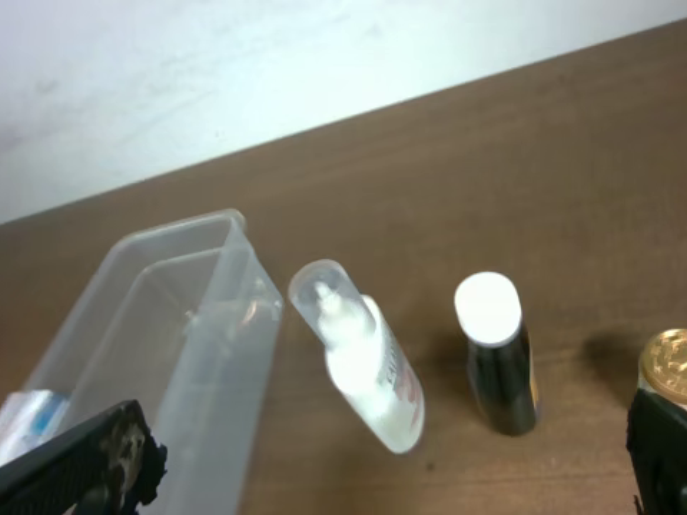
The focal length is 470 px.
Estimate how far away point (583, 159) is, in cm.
42.8
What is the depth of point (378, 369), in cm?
24.4
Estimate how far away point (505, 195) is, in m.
0.430
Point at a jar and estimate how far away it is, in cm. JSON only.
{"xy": [686, 365], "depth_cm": 23.1}
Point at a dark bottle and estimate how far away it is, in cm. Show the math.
Location: (503, 379)
Edge pixels: (468, 359), (530, 348)
Span in pixels = √((530 - 468)² + (359 - 348)²) = 63 px
True span ≈ 3.2 cm
Depth = focal length · true span / span in pixels = 470 · 3.2 / 63 = 23.9 cm
